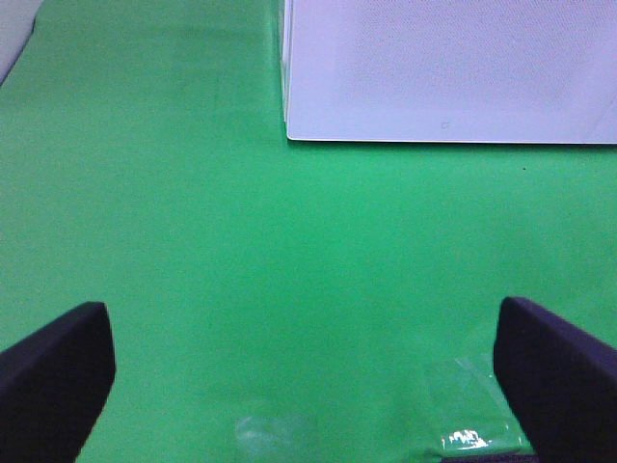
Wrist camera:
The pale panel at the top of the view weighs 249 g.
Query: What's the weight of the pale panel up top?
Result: 249 g
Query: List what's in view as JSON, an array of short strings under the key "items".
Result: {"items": ["green surface", "pale greyish-lilac panel or box", "left dark gripper finger", "right dark gripper finger", "translucent shiny patch at lower right", "faint pale patch at bottom centre"]}
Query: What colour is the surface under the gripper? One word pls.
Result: Green
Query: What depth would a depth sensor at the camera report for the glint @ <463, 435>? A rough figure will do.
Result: 36 cm
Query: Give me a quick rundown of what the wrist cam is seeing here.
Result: The view is mostly a plain green surface with a large pale greyish-lilac panel or box along the top right. Two dark gripper fingers come in from the lower left and lower right. Near the bottom edge there are a couple of pale, see-through-looking patches, and the one on the right has bright glints.
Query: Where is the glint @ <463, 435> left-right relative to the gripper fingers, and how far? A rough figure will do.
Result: 12 cm to the right
